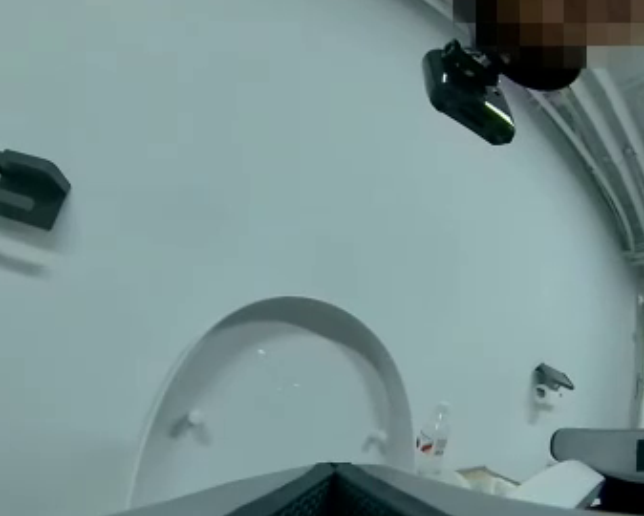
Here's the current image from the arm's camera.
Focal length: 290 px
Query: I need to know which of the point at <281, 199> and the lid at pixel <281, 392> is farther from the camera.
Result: the point at <281, 199>
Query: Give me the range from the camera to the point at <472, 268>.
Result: about 890mm
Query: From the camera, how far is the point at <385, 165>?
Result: about 821mm
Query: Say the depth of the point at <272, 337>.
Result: about 341mm
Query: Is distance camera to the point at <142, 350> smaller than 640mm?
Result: yes
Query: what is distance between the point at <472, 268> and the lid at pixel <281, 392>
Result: about 800mm
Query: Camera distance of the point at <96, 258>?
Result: about 465mm
